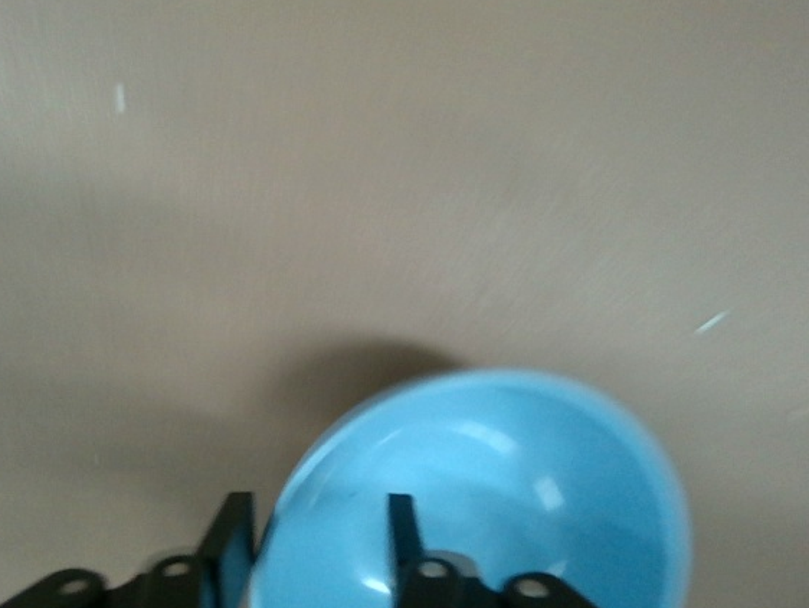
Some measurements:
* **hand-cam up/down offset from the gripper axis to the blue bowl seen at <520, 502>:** 0.004 meters up
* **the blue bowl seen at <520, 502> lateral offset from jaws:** 0.067 meters to the right
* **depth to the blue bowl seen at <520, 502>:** 0.187 meters
